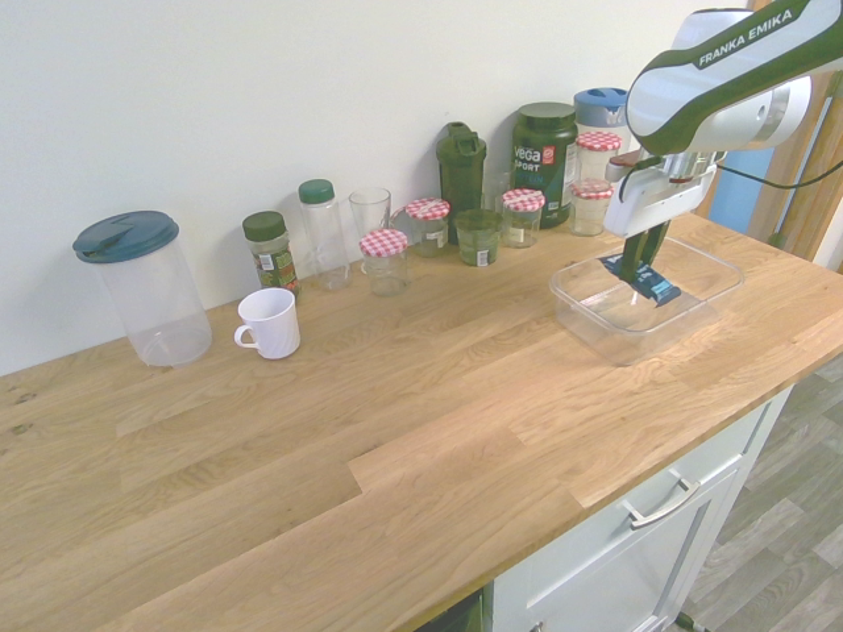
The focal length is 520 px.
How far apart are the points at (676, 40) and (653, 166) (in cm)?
13.9
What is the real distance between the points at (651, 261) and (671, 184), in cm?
13.4
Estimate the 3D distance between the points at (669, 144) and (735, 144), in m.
0.08
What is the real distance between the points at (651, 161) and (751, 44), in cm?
22.1
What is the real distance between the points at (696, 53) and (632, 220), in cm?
21.8
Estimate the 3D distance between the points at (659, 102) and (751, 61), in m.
0.09
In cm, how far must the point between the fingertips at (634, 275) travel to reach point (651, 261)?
3.1
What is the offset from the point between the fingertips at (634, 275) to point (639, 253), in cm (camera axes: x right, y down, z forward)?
-1.4, -2.7, -5.2
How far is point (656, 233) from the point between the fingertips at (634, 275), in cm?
7.1
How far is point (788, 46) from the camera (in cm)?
39.6
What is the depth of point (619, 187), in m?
0.65
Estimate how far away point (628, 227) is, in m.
0.66
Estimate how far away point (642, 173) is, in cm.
63.9
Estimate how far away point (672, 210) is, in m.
0.71
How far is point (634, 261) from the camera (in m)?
0.74
